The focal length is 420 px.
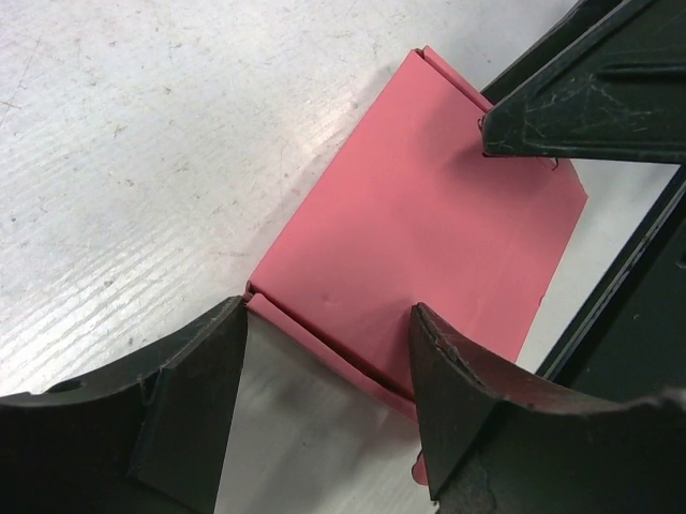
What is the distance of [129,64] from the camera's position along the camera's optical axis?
0.156 meters

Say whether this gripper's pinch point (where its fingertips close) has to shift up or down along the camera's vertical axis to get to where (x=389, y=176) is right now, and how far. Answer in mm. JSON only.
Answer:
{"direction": "up", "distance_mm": 49}

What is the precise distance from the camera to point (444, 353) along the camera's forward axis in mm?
98

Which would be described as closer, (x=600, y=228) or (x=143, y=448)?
(x=143, y=448)

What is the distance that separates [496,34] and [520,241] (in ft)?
0.414

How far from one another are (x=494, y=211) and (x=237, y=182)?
10.2cm

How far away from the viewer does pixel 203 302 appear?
5.90 inches

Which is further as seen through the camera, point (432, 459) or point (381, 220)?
point (381, 220)

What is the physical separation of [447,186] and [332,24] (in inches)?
3.71

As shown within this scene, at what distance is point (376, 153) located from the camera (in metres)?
0.160

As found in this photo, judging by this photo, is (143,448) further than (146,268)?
No

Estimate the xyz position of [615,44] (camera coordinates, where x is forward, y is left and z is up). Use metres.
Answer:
(0.124, -0.082, 0.065)

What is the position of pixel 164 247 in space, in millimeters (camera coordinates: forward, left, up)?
(149, 62, 5)

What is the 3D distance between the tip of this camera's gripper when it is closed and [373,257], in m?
0.025

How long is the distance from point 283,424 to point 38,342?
0.084 metres

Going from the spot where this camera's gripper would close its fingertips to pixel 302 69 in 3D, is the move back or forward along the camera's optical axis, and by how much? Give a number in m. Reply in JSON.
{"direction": "forward", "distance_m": 0.031}

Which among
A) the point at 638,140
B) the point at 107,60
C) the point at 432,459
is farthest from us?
the point at 107,60

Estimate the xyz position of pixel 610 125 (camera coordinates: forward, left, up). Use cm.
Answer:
(12.9, -8.3, 4.2)

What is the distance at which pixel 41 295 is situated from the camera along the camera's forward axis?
0.134m

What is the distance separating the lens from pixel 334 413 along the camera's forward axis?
159mm

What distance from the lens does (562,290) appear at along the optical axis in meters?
0.208

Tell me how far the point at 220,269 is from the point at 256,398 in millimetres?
48

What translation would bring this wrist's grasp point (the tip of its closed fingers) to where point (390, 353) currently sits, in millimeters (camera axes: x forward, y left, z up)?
(-4, -22, -15)

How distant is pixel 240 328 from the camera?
5.15 inches

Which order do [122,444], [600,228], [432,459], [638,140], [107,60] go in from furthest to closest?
[600,228], [107,60], [638,140], [432,459], [122,444]

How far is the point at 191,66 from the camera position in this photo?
0.537ft
